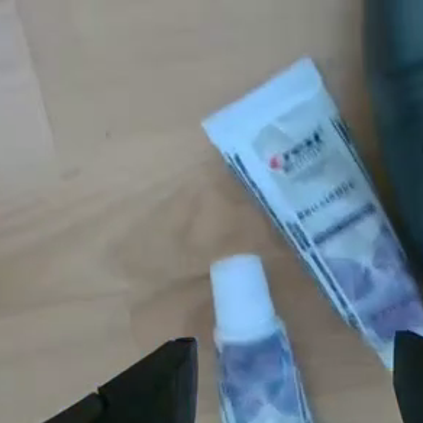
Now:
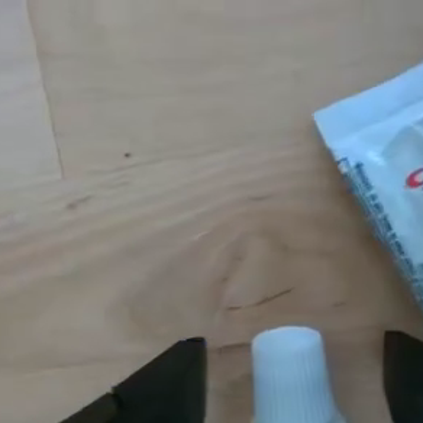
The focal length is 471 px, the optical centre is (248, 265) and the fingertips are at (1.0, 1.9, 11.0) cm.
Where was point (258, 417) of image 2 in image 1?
[218, 321]
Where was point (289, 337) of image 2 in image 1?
[237, 263]
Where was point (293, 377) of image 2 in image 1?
[242, 290]
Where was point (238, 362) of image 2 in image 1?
[203, 288]
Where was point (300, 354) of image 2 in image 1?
[245, 271]
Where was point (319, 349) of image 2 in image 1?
[259, 268]
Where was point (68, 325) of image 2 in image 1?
[71, 270]
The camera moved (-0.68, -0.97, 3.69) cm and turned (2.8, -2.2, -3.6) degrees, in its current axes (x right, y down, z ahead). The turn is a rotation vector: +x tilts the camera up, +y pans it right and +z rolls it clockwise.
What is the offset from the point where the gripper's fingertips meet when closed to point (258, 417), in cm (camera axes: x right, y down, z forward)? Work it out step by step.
Same point in image 1: (218, 321)
Lens distortion: small
Without the rotation = (218, 321) rotated by (-2.8, 2.2, 3.6) degrees = (232, 343)
Shift in y = 343 - 417 = -74 px
Pixels from centre = 343 - 265 = 78 px
Depth = (focal length * move down - pixels from centre * move ahead) / shift = (471 * (-0.97) - 78 * 3.69) / (-74) = (-456.87 - 287.82) / (-74) = -744.69 / (-74) = 10.1 cm
Right of the camera = (x - centre x) * depth / focal length = (258 - 248) * 10.1 / 471 = 0.2 cm
Down from the camera = (y - centre y) * depth / focal length = (417 - 265) * 10.1 / 471 = 3.3 cm
From the fingertips = (right, down, depth) - fingertips = (0.2, 3.3, 10.1) - (1.0, 1.9, 11.0) = (-0.8, 1.4, -0.9) cm
Would the fingertips close on that exact spot? yes
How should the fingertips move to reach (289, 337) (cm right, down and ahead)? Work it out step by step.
Same point in image 1: (237, 263)
Lens distortion: small
Without the rotation = (237, 263) rotated by (-2.8, 2.2, 3.6) degrees = (255, 286)
Shift in y = 286 - 337 = -51 px
Pixels from centre = 286 - 265 = 21 px
Depth = (focal length * move down - pixels from centre * move ahead) / shift = (471 * (-0.97) - 21 * 3.69) / (-51) = (-456.87 - 77.49) / (-51) = -534.36 / (-51) = 10.5 cm
Right of the camera = (x - centre x) * depth / focal length = (289 - 248) * 10.5 / 471 = 0.9 cm
Down from the camera = (y - centre y) * depth / focal length = (337 - 265) * 10.5 / 471 = 1.6 cm
From the fingertips = (right, down, depth) - fingertips = (0.9, 1.6, 10.5) - (1.0, 1.9, 11.0) = (-0.1, -0.3, -0.5) cm
Would the fingertips close on that exact spot? yes
